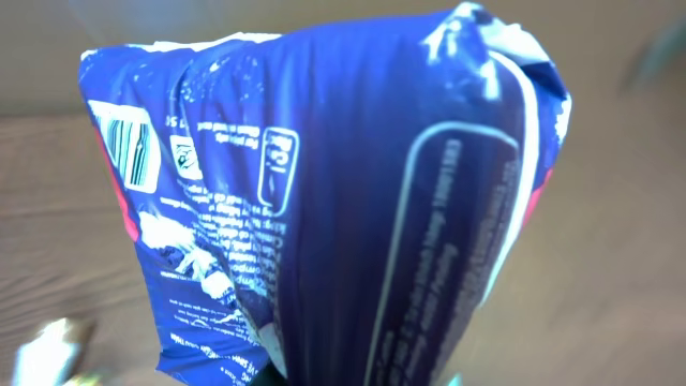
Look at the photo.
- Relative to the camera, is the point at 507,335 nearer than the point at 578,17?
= yes
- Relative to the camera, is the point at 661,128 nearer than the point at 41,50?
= no
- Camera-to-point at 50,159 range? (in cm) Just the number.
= 51.4
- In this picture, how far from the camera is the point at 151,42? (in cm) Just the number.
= 46.1
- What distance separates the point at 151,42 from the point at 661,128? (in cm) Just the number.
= 77.0
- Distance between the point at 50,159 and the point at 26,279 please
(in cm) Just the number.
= 17.6
